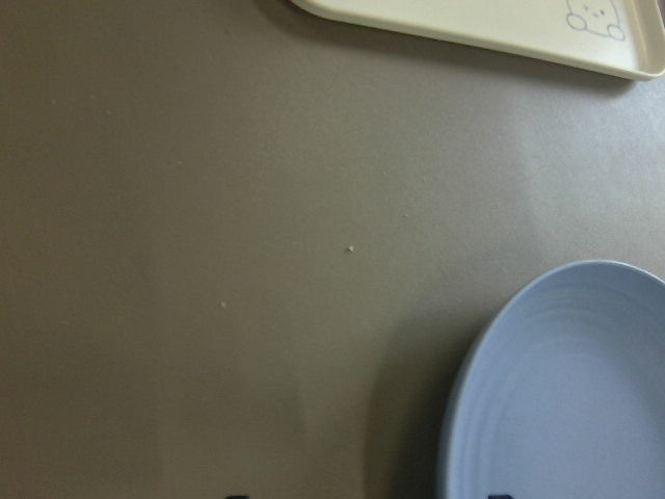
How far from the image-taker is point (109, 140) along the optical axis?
7.45 inches

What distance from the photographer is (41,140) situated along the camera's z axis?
0.588ft

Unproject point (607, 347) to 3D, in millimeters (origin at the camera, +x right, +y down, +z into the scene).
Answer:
(150, 52, 264)

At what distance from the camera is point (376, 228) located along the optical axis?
23.0 centimetres

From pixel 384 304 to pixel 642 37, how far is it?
0.306 meters

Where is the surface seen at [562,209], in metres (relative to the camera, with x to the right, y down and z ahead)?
(0.135, -0.025, 0.283)

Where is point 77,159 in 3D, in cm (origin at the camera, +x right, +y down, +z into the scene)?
(-9.7, -3.5, 18.3)

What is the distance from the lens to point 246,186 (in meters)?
0.208

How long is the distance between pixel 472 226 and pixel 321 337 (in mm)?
104

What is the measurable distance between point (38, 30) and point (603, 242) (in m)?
0.307

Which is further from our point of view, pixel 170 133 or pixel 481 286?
pixel 481 286

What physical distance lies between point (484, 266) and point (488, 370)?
5.5 centimetres

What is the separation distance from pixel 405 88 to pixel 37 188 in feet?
0.584

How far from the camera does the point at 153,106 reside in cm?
19.9

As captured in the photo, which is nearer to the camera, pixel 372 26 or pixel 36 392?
pixel 36 392

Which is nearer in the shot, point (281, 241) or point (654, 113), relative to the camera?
point (281, 241)

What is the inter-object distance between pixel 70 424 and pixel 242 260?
8.4 cm

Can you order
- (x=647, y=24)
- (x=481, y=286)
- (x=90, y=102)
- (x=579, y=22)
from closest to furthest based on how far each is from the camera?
(x=90, y=102) → (x=481, y=286) → (x=579, y=22) → (x=647, y=24)

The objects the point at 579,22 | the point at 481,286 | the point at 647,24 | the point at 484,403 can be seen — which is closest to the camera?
the point at 484,403

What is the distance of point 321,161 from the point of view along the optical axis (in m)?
0.226

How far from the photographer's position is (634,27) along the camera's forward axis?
0.357 metres

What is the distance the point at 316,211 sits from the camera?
0.219 metres

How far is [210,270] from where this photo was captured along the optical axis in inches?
7.62
